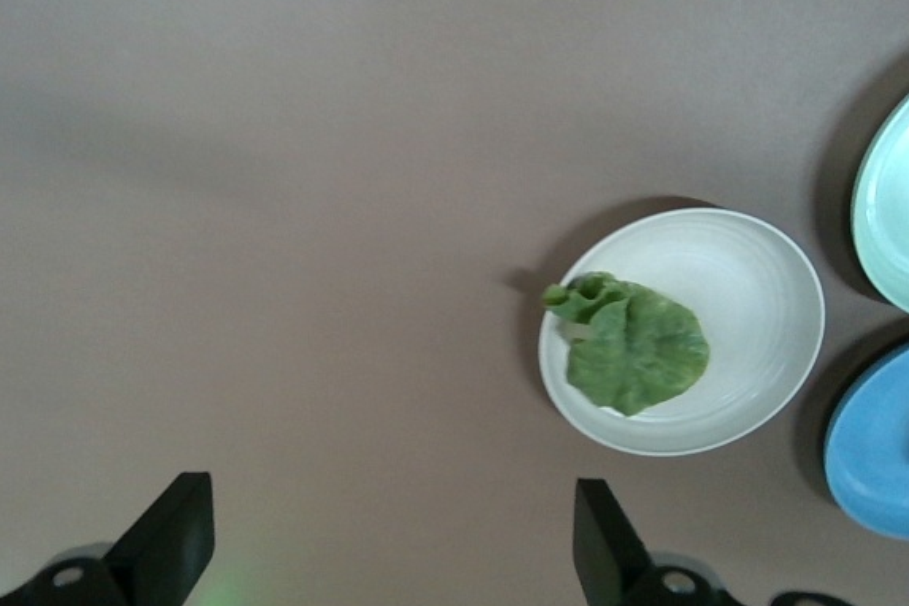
To line the hand up with the mint-green plate seen at (895, 187), how far left or right, and how far up or down?
[1] right 31.6 cm, down 9.8 cm [2] right 31.6 cm, up 9.8 cm [3] left 31.6 cm, up 9.8 cm [4] left 31.6 cm, down 9.8 cm
Answer: [2]
Forward distance along the tool axis, fingertips to the mint-green plate seen at (895, 187)?
[1] 24.9 cm [2] 62.5 cm [3] 39.5 cm [4] 99.1 cm
Answer: [1]
From the fingertips, how far forward (along the gripper axis) is the green lettuce seen at (638, 346)?
[1] 59.0 cm [2] 28.7 cm
Answer: [2]
Where is the green lettuce seen at (638, 346) left-right relative to the gripper fingers, and how far?
[1] right 16.1 cm [2] left 16.1 cm
Answer: [1]
